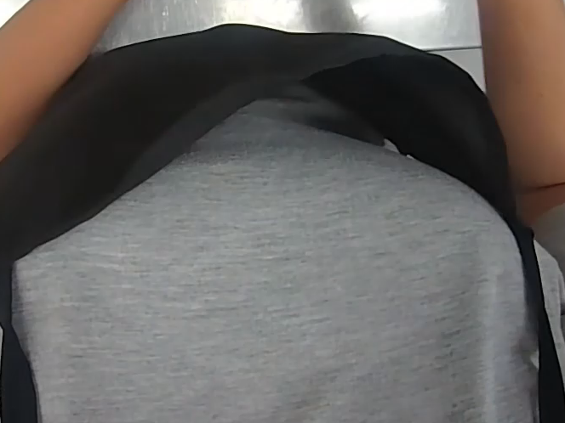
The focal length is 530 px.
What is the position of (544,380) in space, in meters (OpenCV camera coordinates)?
(0.094, 0.062, 0.163)

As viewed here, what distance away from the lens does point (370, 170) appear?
0.193 m

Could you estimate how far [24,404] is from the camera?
0.397 ft

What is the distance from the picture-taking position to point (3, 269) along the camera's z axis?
13.9 cm

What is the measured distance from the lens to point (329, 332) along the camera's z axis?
16.5 cm

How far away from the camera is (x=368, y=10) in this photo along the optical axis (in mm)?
407

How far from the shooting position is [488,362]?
0.159m

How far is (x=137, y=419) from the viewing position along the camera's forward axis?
5.35 inches

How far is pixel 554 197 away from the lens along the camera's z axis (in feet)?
0.936

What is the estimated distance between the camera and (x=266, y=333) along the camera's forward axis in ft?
0.523
